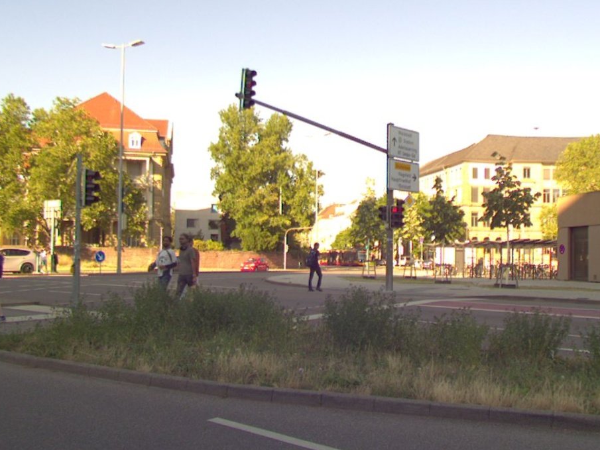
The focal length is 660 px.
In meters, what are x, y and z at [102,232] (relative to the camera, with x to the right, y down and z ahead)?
(-22.60, 0.90, 77.27)

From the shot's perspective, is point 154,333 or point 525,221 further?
point 525,221

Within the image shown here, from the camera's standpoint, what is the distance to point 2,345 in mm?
9294

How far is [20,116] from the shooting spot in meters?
75.3

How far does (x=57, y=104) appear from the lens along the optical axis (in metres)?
75.0

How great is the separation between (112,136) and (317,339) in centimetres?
7210

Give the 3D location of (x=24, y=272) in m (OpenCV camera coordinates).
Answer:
(-16.88, 2.87, 41.48)

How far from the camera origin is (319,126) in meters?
21.4

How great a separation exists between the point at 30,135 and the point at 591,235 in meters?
64.5

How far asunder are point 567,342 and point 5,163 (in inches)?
2857

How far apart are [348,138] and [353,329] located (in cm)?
1481

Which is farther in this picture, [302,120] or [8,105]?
[8,105]

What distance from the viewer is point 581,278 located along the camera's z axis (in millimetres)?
34524

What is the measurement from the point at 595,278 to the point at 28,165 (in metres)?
61.5

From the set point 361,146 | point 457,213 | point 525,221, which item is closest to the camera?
point 361,146

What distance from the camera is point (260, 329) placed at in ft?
31.6

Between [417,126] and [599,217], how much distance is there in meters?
13.2

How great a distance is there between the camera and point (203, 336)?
34.2 feet

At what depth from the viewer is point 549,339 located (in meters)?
8.50

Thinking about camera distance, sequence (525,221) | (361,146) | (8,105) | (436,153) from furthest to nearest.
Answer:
1. (8,105)
2. (525,221)
3. (436,153)
4. (361,146)

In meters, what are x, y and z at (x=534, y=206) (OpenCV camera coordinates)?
(9.63, -0.74, 26.78)

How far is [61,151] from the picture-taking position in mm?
73066

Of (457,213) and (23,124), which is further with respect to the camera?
(23,124)
